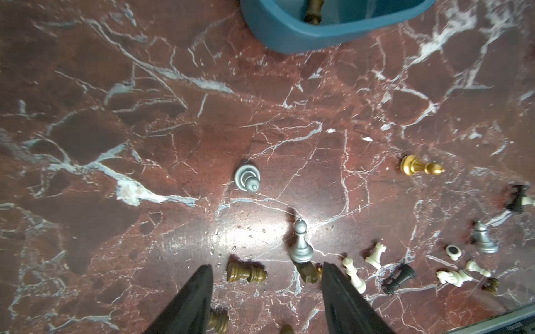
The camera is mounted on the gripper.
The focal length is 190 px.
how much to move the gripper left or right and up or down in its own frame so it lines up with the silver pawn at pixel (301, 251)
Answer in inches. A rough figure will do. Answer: Right: 1 inch, down: 3 inches.
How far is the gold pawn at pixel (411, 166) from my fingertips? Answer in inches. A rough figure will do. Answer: ~9 inches.
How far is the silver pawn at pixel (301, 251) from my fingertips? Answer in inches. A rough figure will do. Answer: ~4 inches.
